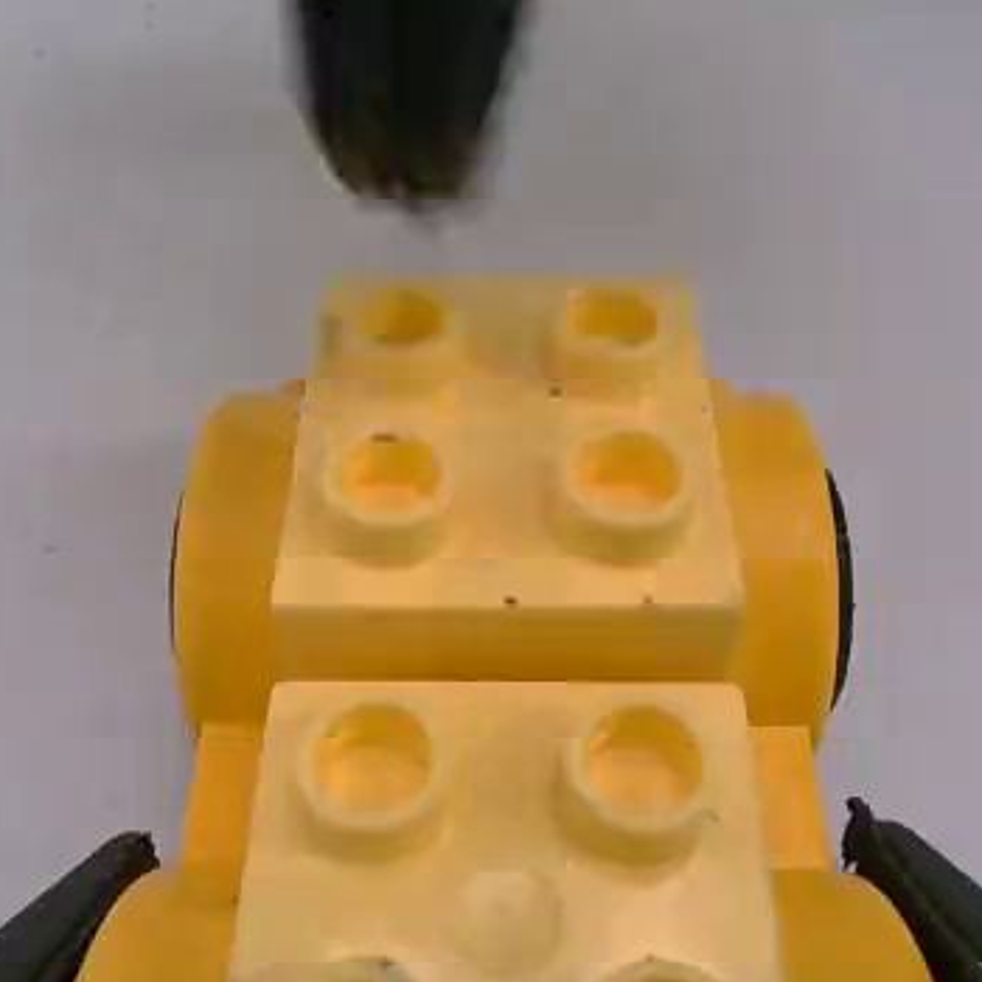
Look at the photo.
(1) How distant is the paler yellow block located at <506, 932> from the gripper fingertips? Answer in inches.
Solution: 1.4 in
